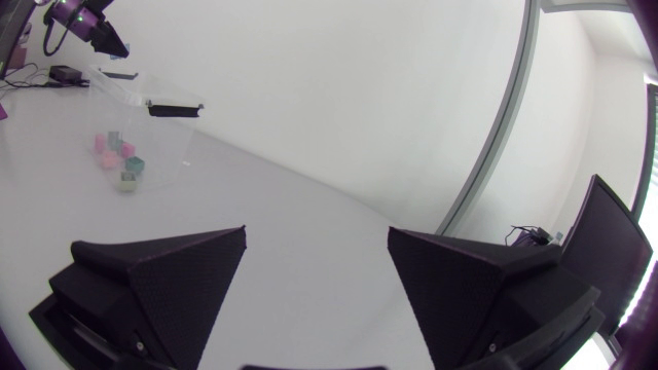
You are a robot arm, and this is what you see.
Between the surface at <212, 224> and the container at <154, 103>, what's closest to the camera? The container at <154, 103>.
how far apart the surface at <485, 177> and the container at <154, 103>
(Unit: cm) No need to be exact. 81cm
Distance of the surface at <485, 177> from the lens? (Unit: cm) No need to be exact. Roughly 58cm from the viewpoint.
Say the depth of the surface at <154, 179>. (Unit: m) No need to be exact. Around 0.35m.
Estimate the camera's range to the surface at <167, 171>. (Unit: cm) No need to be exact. The depth is 37cm.
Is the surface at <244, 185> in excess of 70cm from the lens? No
